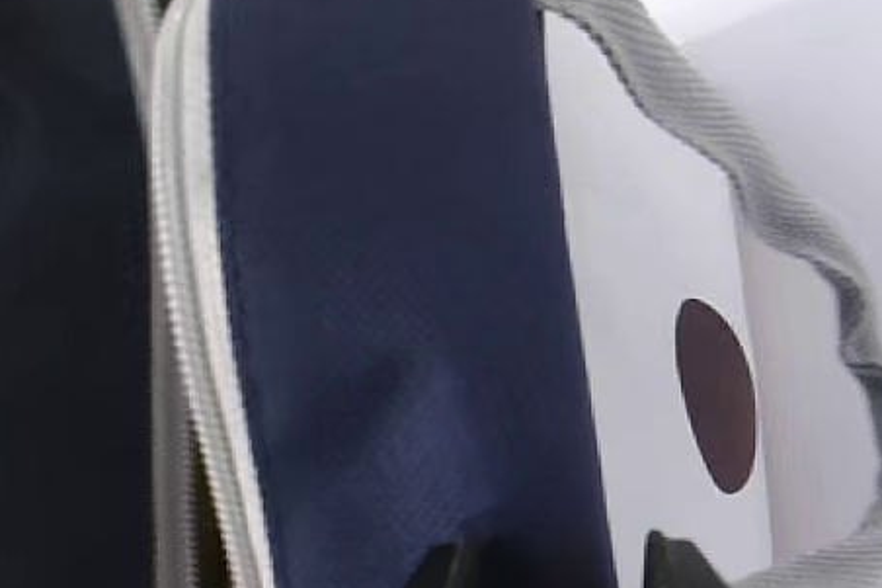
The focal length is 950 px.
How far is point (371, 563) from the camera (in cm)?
12.0
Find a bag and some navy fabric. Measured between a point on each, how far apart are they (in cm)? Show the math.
Bag: pixel (272, 487), depth: about 12.1 cm
Navy fabric: pixel (397, 254), depth: about 12.1 cm
Difference across the image: about 3.3 cm
Depth difference = 12.1 - 12.1 = 0.0 cm
Straight-line distance = sqrt(difference across the image^2 + depth difference^2) = sqrt(3.3^2 + 0.0^2) = 3.3 cm
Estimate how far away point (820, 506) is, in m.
0.300
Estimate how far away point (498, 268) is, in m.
0.122
